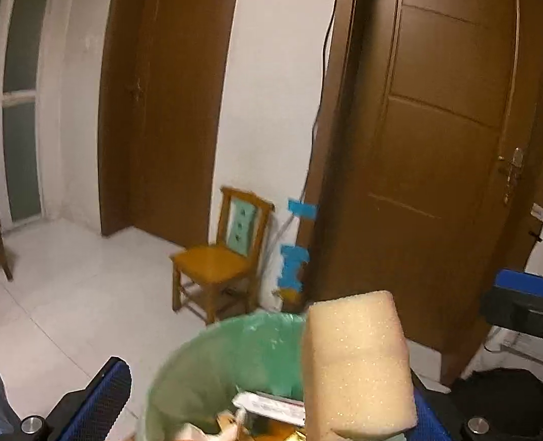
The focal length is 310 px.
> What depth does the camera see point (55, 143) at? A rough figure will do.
6 ft.
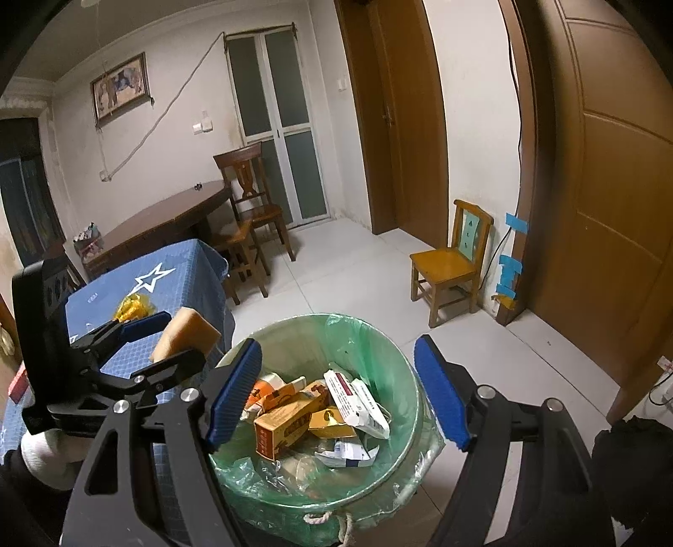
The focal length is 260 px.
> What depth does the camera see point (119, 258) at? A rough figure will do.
3 ft.
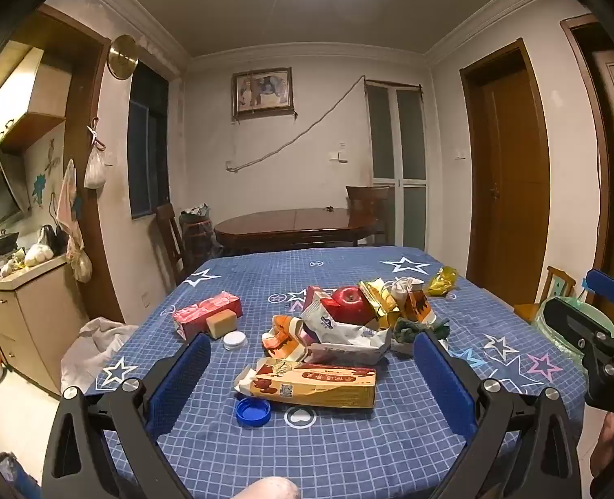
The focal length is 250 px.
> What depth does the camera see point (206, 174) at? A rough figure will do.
8 ft.
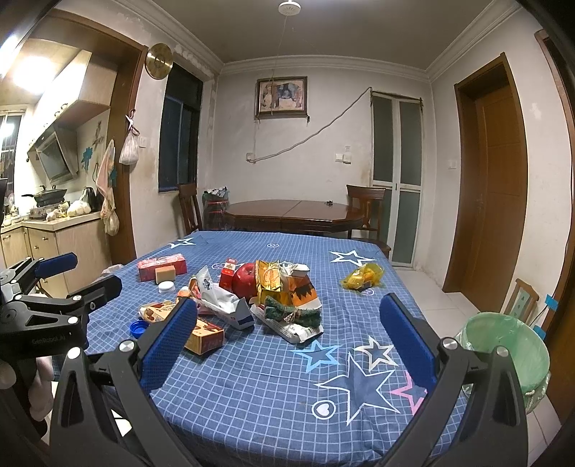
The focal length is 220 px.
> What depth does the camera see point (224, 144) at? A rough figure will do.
8 ft.
